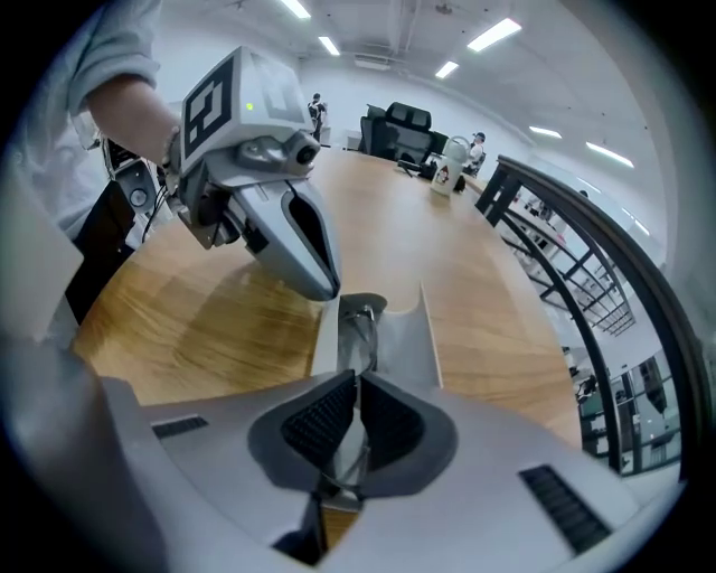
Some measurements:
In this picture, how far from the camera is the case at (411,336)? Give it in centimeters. Approximately 16.8 centimeters.
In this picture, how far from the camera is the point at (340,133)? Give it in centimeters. Approximately 377.0 centimeters.
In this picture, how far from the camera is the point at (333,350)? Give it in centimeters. Approximately 12.8 centimeters.
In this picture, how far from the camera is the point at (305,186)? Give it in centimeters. Approximately 13.4 centimeters.
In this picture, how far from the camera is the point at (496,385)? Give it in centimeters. Approximately 14.5 centimeters.
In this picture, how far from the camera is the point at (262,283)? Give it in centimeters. Approximately 17.1 centimeters.
